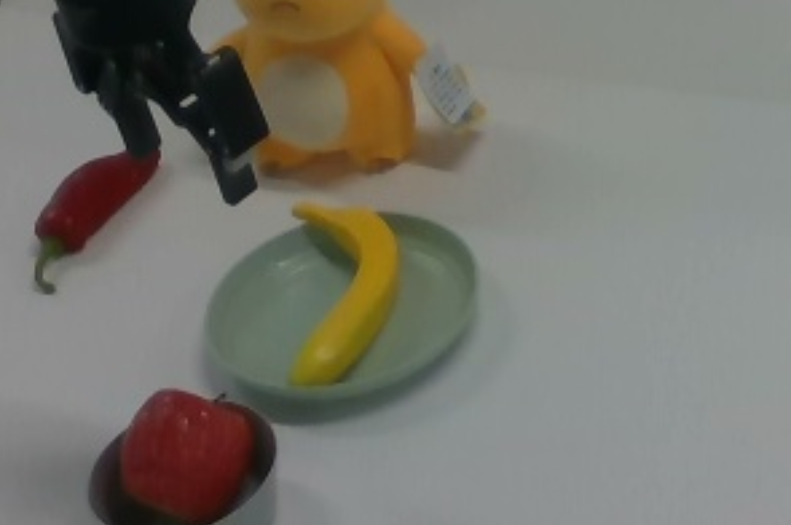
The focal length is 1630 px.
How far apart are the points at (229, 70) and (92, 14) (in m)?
0.078
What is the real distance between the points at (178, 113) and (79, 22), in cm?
7.4
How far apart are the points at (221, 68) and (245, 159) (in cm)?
6.9
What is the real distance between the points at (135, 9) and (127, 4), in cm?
0.6
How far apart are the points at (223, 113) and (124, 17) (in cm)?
7.4
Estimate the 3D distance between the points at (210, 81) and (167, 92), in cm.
4.3
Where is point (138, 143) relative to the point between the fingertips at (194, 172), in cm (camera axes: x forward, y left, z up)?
1.8, 3.8, 1.8
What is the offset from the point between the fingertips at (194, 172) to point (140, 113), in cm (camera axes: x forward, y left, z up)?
1.3, 3.5, 3.6
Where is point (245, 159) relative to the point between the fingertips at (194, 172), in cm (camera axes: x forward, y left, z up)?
-4.9, -3.8, 0.8
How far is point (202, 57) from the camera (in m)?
0.889
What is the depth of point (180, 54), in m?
0.899
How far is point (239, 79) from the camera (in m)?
0.892
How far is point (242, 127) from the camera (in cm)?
91.2
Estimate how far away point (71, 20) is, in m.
0.881
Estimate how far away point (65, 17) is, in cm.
88.6
